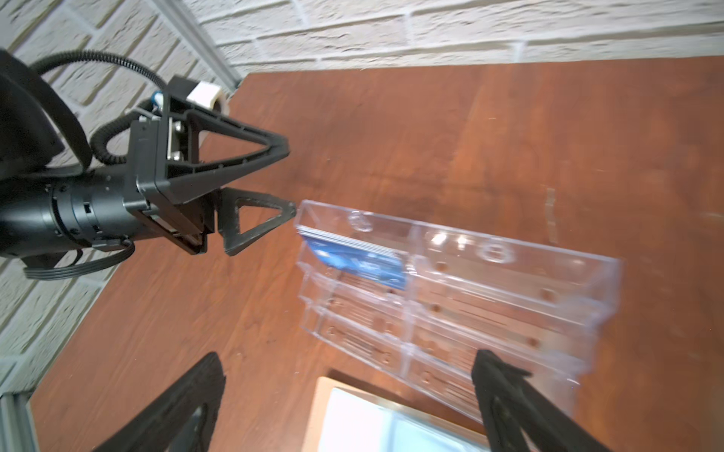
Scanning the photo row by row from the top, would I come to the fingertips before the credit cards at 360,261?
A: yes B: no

B

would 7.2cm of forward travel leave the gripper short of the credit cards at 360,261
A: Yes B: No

A

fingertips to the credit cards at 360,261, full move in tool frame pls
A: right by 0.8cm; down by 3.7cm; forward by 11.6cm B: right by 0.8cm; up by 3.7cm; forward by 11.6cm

A

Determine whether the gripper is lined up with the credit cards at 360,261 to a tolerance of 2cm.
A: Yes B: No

B

